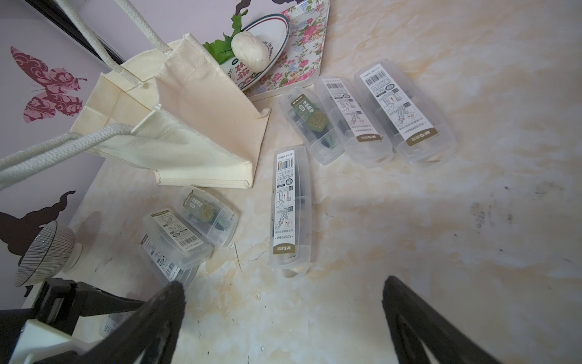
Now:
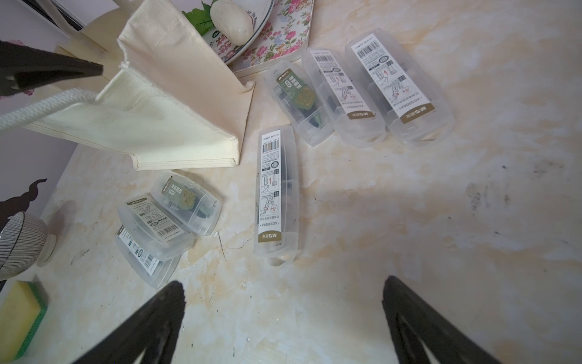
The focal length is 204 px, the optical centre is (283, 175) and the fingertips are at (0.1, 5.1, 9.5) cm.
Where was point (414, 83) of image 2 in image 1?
[418, 109]
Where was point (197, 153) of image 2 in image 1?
[214, 174]
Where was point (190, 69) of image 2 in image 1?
[214, 97]
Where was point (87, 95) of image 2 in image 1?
[124, 129]
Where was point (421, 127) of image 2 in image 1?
[426, 150]
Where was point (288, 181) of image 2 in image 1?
[302, 197]
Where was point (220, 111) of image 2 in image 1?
[237, 136]
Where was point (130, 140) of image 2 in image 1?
[156, 160]
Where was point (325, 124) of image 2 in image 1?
[336, 145]
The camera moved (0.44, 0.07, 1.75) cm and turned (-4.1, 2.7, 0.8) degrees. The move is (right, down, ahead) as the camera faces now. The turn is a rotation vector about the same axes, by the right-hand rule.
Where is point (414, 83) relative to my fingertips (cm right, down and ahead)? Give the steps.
In image 1: (418, 109)
Lens distortion: small, but non-square pixels can throw off triangulation
Estimated depth: about 17.7 cm
Right of the camera: about 11.4 cm
Down from the camera: about -7.4 cm
From the fingertips = (right, down, depth) - fingertips = (11.4, -7.4, 17.7) - (0.1, 5.1, 9.5) = (11.3, -12.5, 8.2) cm
Between the fingers? no
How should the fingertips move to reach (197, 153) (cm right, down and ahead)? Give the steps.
In image 1: (214, 174)
Lens distortion: small
Without the rotation = (214, 174) rotated by (4.1, -2.7, -0.8) degrees = (203, 160)
Disparity in y = 160 - 153 = 7 px, too small to triangulate
Estimated depth: about 28.5 cm
Right of the camera: about -12.1 cm
Down from the camera: about -2.8 cm
From the fingertips = (right, down, depth) - fingertips = (-12.1, -2.8, 28.5) - (0.1, 5.1, 9.5) = (-12.2, -7.9, 19.0) cm
Between the fingers? no
